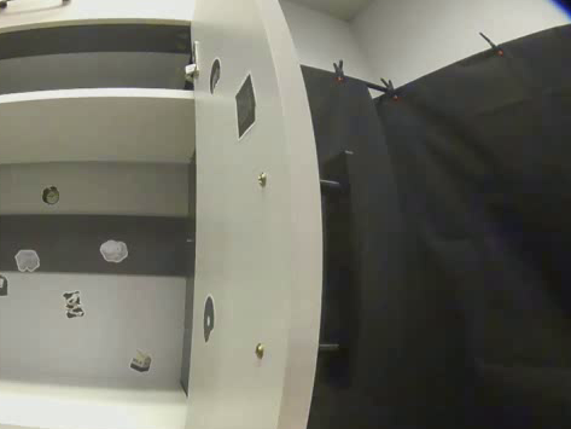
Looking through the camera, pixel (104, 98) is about 42.0 cm away.
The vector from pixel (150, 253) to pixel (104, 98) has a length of 38.6 cm.
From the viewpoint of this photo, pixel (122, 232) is 69.5 cm away.
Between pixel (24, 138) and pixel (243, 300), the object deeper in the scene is pixel (24, 138).
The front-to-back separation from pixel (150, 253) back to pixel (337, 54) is 123.3 cm.
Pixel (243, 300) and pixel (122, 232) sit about 55.9 cm from each other.
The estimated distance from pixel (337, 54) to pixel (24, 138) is 181.4 cm.
